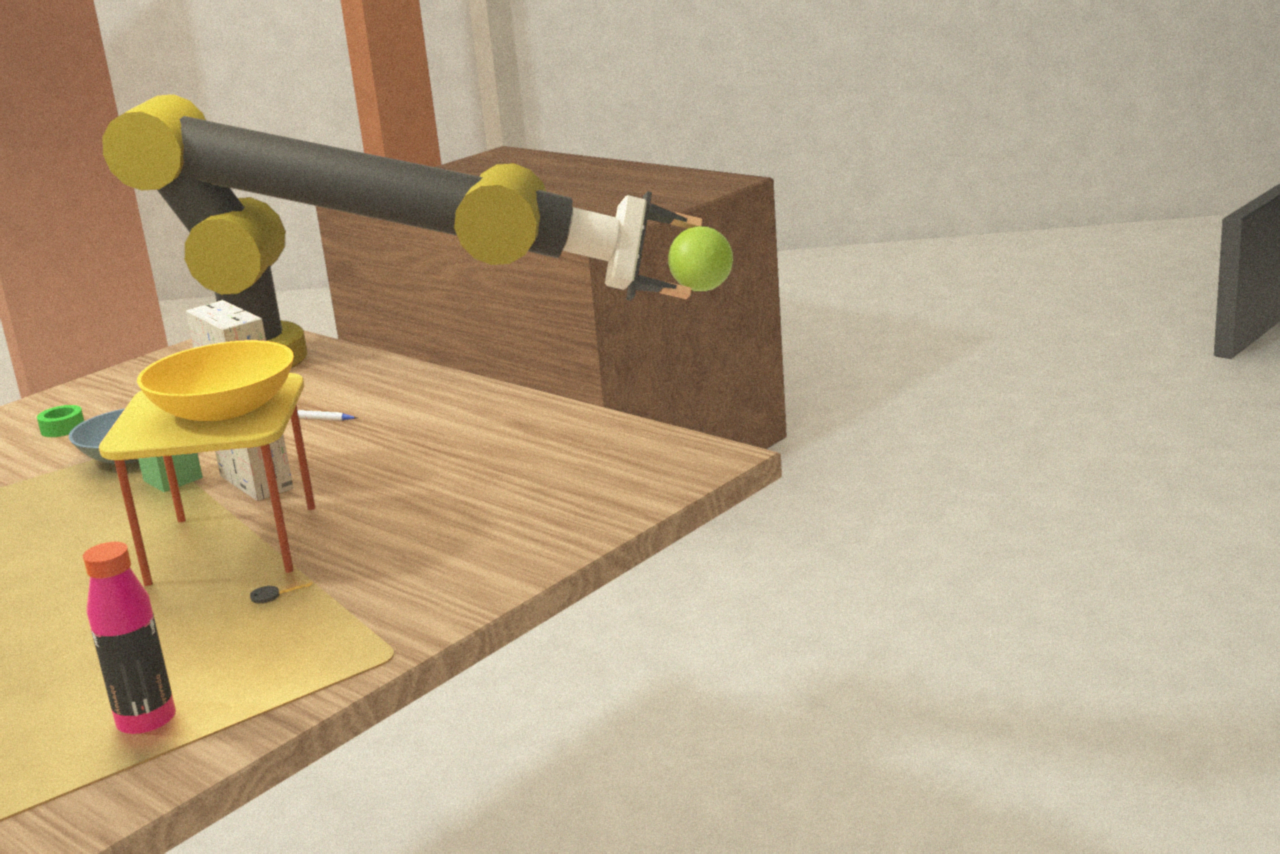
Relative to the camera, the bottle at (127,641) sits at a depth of 4 ft.
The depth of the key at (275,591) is 4 ft.
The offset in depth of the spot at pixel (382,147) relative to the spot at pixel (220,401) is 9 ft.
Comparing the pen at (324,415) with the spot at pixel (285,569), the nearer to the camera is the spot at pixel (285,569).
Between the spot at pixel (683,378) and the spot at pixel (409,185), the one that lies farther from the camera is the spot at pixel (683,378).
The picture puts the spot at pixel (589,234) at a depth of 6 ft.
